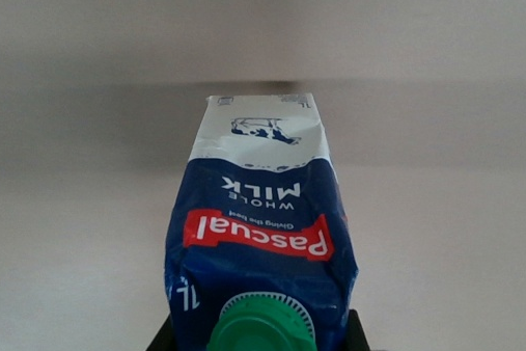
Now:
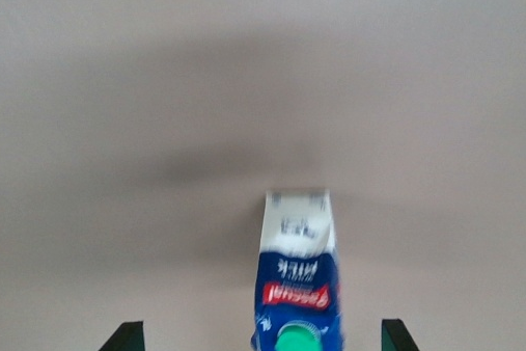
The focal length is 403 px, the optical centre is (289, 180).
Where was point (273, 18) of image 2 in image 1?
out of view
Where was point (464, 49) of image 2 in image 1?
out of view
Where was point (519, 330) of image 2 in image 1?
out of view
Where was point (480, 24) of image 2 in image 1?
out of view
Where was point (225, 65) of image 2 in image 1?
out of view
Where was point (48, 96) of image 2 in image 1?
out of view
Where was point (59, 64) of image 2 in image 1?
out of view
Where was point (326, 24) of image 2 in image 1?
out of view
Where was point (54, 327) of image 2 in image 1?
out of view
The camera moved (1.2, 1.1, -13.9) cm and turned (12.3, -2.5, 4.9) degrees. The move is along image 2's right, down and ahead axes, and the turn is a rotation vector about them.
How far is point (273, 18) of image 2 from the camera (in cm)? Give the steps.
Same point in image 1: out of view, so can't triangulate
Depth: about 40.2 cm
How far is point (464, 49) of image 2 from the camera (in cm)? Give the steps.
Same point in image 1: out of view, so can't triangulate
Depth: about 41.0 cm
